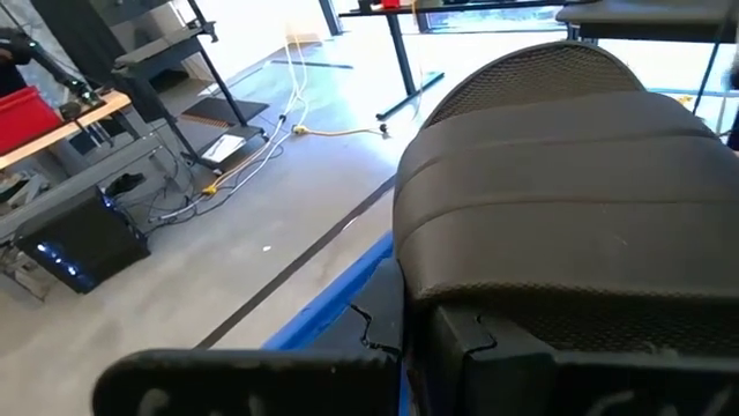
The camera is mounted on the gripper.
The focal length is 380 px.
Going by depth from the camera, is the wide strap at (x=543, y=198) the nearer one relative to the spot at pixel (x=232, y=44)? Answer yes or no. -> Yes
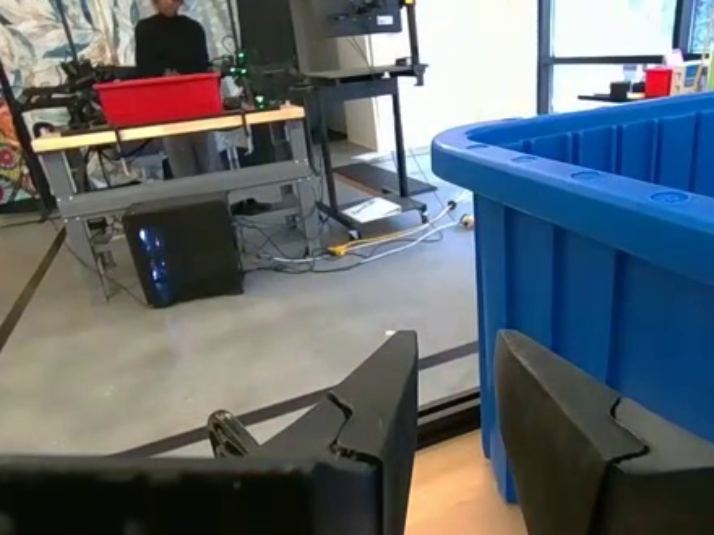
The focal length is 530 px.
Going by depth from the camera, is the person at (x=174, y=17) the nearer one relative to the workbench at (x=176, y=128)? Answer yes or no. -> No
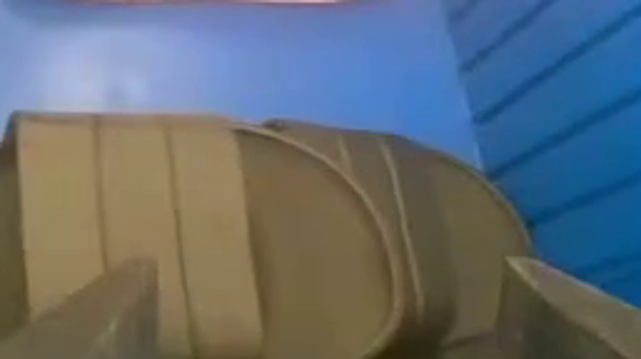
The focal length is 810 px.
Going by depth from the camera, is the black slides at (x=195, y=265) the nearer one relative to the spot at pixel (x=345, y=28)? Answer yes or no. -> Yes
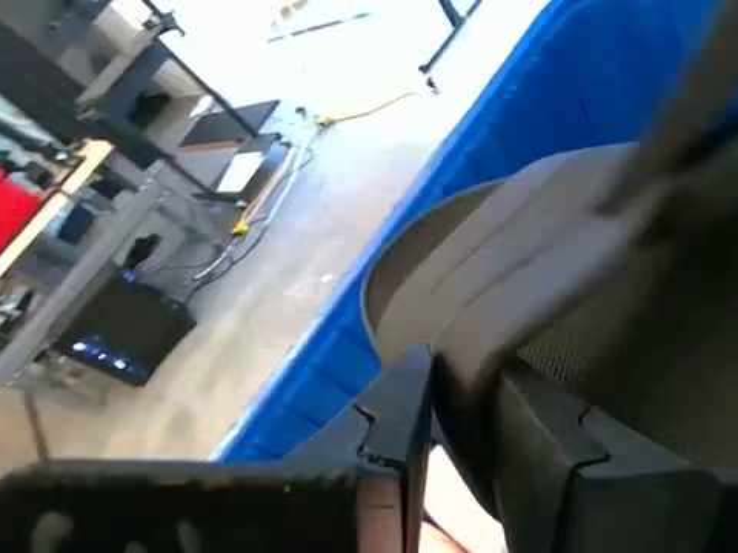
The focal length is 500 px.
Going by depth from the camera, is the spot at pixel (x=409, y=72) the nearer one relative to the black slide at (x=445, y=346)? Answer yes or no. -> No
